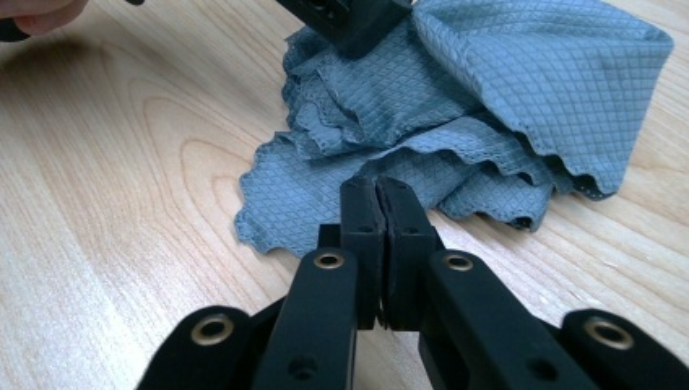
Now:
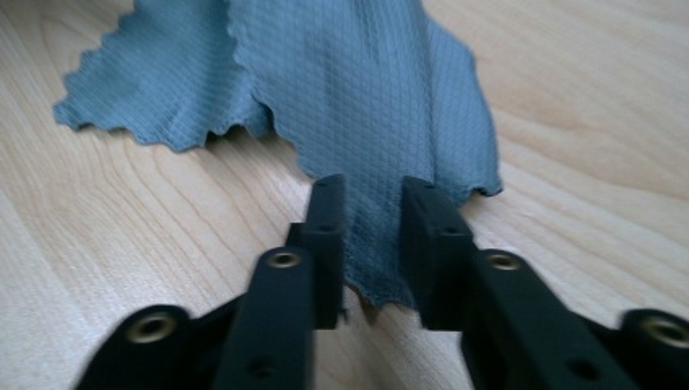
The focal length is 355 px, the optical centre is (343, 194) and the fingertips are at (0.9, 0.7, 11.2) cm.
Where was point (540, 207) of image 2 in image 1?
[622, 255]
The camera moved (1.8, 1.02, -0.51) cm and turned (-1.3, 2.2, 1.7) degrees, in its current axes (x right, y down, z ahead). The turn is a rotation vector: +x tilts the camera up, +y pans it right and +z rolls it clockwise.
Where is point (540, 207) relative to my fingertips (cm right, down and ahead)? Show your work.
Same point in image 1: (622, 255)
Lens distortion: small
Without the rotation = (622, 255) rotated by (1.3, -2.2, -1.7) degrees = (601, 237)
Shift in x = 601 - 540 = 61 px
Pixels from centre = 601 - 343 = 258 px
Depth = (focal length · move right - pixels from centre · move ahead) / shift = (355 · 1.8 - 258 · (-0.51)) / 61 = (639 - (-131.58)) / 61 = 770.58 / 61 = 12.6 cm
Right of the camera = (x - centre x) · depth / focal length = (540 - 343) · 12.6 / 355 = 7.0 cm
Down from the camera = (y - centre y) · depth / focal length = (207 - 194) · 12.6 / 355 = 0.5 cm
From the fingertips = (right, down, depth) - fingertips = (7.0, 0.5, 12.6) - (0.9, 0.7, 11.2) = (6.1, -0.2, 1.4) cm
Between the fingers? no
